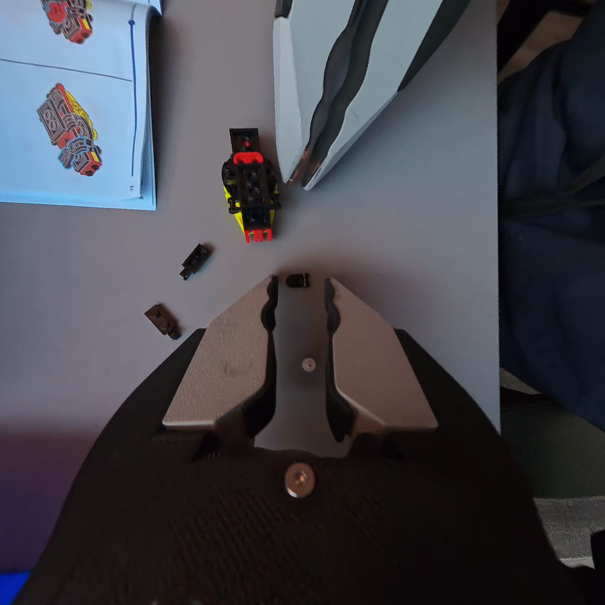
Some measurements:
What depth does the camera see the grey table seen at 409,262 at in cm? Leave out the unit.
Answer:
17.5
closer one? the partly built Lego assembly seen at 250,186 / the point at 252,485
Answer:
point at 252,485
From the camera, how far is the point at 470,408 in cm? Leave out the unit.
Answer:
6.7
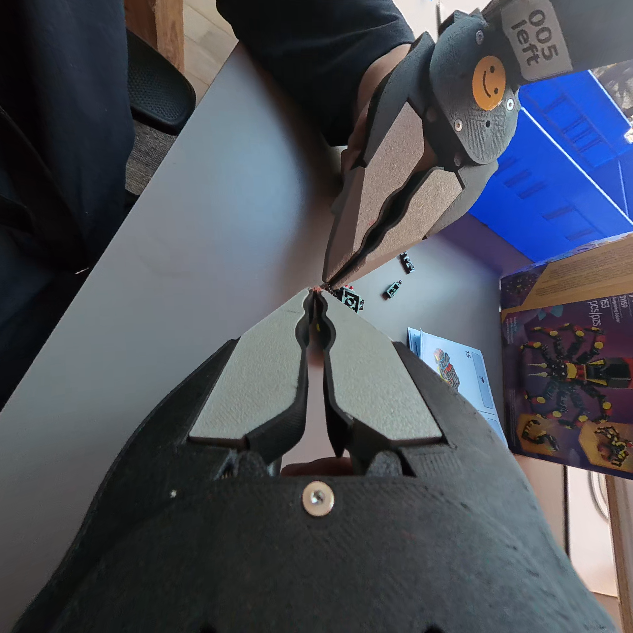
What depth does the camera see the blue bin seen at 565,164 at in cm? Leave out the unit.
Answer:
24.5
closer one? the point at 210,216 / the point at 453,513
Answer:
point at 453,513
From the camera, how far is the point at 357,199 in cm? Leave out the unit.
Answer:
14.4
